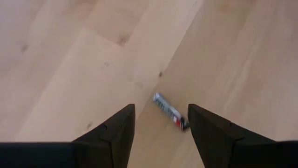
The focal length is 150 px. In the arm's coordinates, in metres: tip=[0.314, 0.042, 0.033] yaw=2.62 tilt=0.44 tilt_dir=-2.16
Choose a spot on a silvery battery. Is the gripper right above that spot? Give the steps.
Silvery battery: at (169, 111)
Spot straight below the gripper: (159, 108)
Offset right in the picture ~ 0.011 m
Offset up in the picture ~ -0.003 m
Picture right, in the arm's axes = (cos(yaw), sin(yaw)) = (cos(2.62), sin(2.62)) = (-0.867, 0.498)
Picture up, in the arm's axes = (-sin(yaw), cos(yaw)) = (-0.498, -0.867)
Move = offset right * picture right + offset up * picture up = 0.011 * (-0.867, 0.498) + (-0.003) * (-0.498, -0.867) = (-0.008, 0.008) m
Goal = tip + move = (0.314, 0.042) + (-0.008, 0.008) = (0.306, 0.050) m
Length of the move = sqrt((-0.008)**2 + 0.008**2) = 0.011 m
Lined up (within 0.02 m)? 0.011 < 0.02, so yes
